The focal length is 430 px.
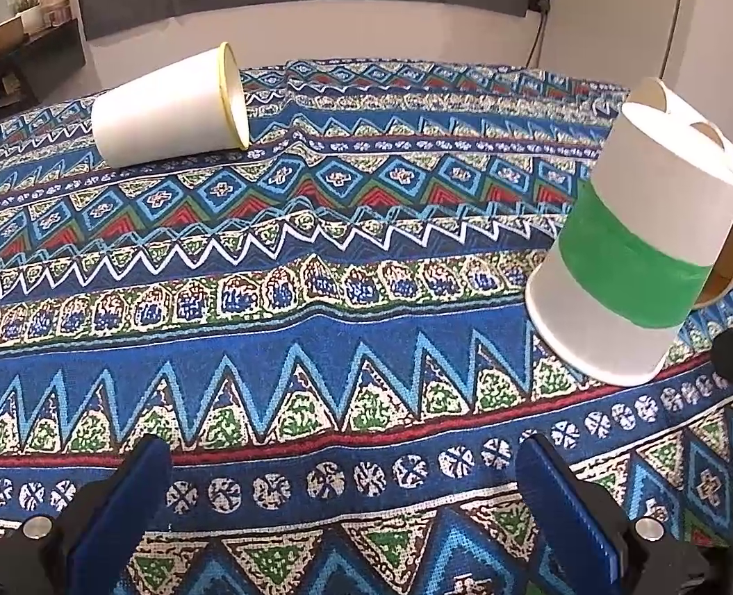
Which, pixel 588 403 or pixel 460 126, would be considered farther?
pixel 460 126

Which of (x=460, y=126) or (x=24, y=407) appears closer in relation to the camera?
(x=24, y=407)

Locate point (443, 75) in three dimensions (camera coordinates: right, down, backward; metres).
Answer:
(0.082, -0.230, -0.397)

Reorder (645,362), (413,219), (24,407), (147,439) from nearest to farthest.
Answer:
(147,439) → (24,407) → (645,362) → (413,219)

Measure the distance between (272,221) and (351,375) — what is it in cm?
9.4

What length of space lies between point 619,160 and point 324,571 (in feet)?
0.500

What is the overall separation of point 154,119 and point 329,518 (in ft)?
0.736

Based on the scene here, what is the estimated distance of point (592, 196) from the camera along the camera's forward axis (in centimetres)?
13.2

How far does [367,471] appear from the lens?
123 millimetres

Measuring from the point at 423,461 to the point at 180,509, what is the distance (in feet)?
0.252

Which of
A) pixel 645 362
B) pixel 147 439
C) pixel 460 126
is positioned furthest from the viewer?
pixel 460 126

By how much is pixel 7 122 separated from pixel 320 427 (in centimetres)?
49.5

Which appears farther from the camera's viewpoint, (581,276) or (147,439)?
(581,276)

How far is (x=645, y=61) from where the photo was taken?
2.261ft

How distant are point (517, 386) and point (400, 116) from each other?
0.239 metres

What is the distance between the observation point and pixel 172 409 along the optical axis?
13.2cm

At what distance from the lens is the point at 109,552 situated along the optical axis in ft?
0.212

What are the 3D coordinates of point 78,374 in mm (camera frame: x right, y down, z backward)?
(-111, 29, -136)

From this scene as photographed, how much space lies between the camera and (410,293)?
17.6cm

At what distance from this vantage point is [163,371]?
0.142 meters

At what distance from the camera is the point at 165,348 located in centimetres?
15.0

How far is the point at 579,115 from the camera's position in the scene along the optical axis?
365mm

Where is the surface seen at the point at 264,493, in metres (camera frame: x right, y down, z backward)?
(-0.030, 0.058, -0.115)
